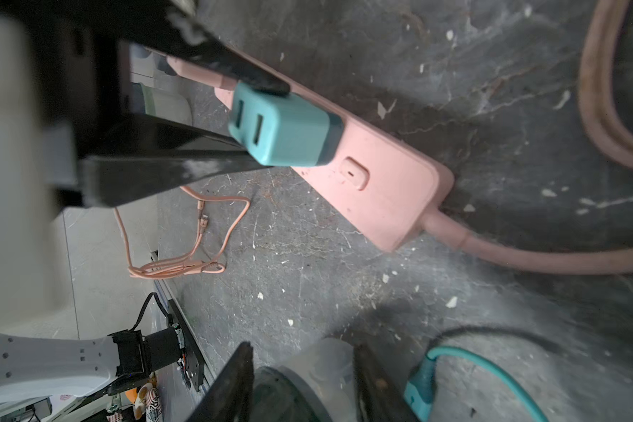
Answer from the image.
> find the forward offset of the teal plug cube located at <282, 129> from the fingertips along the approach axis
Around 0.046 m.
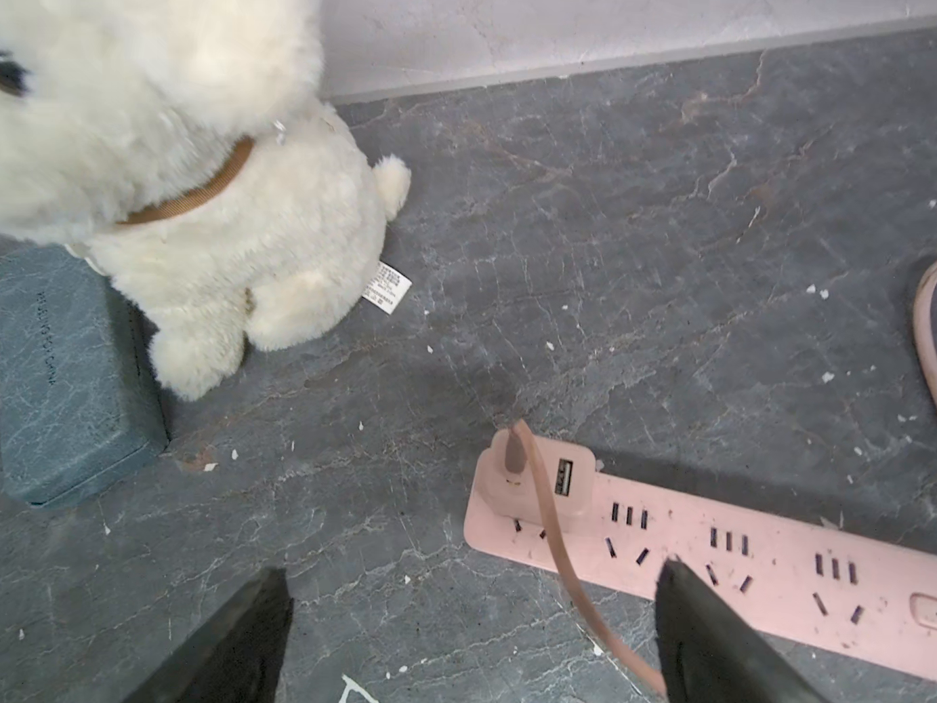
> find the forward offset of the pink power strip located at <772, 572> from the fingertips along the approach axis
Around 0.067 m.
